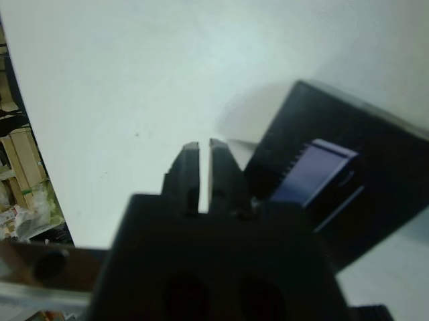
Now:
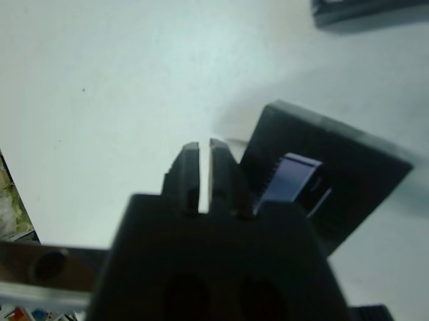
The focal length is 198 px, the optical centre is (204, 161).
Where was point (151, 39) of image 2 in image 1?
[218, 102]
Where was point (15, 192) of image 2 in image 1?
[50, 187]
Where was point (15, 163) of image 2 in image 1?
[59, 179]
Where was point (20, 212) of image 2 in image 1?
[54, 205]
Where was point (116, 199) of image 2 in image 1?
hidden
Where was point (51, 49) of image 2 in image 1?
[105, 90]
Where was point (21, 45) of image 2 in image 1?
[72, 78]
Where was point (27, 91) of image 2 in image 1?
[76, 121]
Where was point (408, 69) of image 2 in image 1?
out of view
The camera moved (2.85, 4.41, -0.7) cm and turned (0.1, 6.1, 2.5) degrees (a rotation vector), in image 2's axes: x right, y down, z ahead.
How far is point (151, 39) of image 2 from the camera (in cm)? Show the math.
In image 1: (218, 102)
Lens distortion: small
Without the rotation = (218, 102) rotated by (-0.1, -6.1, -2.5) degrees = (194, 102)
Disparity in y = 102 - 39 = 63 px
Pixels from centre = 102 - 161 = -59 px
Depth = (focal length × move down - pixels from centre × move ahead) / disparity = (198 × 4.41 - (-59) × (-0.7)) / 63 = (873.18 - 41.3) / 63 = 831.88 / 63 = 13.2 cm
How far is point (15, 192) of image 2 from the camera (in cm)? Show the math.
In image 1: (50, 187)
Lens distortion: small
Without the rotation = (50, 187) rotated by (-0.1, -6.1, -2.5) degrees = (14, 198)
Disparity in y = 198 - 192 = 6 px, too small to triangulate
Depth ≈ 179.5 cm
